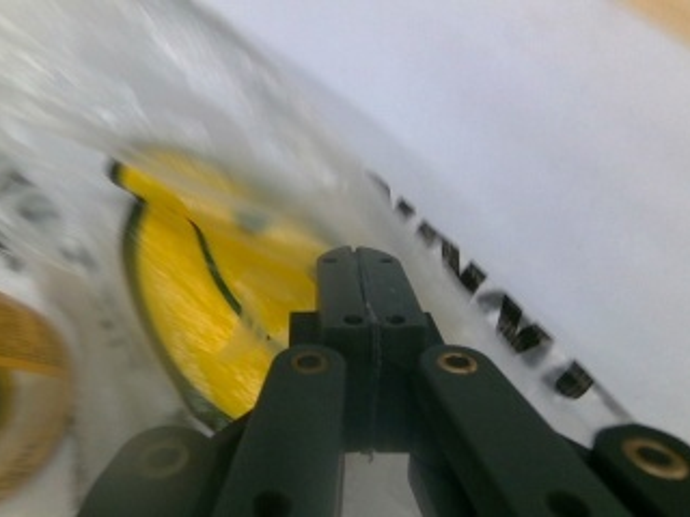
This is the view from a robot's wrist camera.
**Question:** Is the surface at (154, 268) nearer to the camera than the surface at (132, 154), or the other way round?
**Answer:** the surface at (154, 268)

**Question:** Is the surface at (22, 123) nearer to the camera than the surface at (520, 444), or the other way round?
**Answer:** the surface at (520, 444)

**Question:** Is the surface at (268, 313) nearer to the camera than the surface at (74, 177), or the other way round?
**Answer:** the surface at (268, 313)

